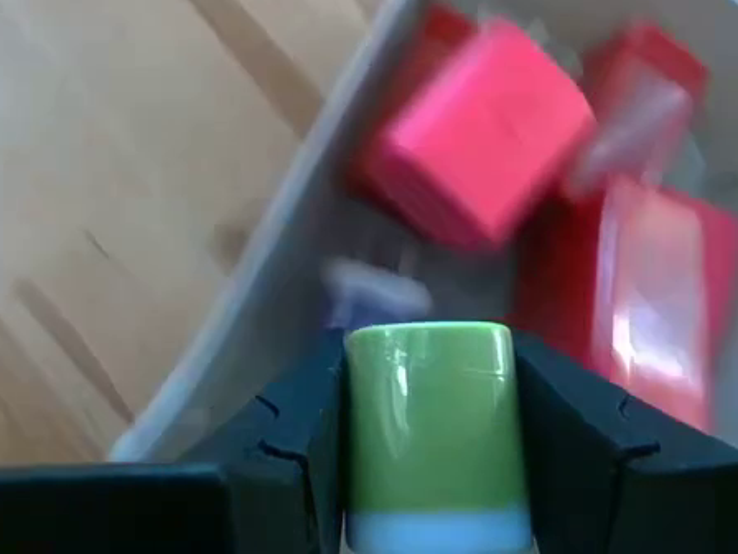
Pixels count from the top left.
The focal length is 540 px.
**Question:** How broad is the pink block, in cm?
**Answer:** About 4.8 centimeters.

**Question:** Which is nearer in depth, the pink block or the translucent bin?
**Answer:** The pink block.

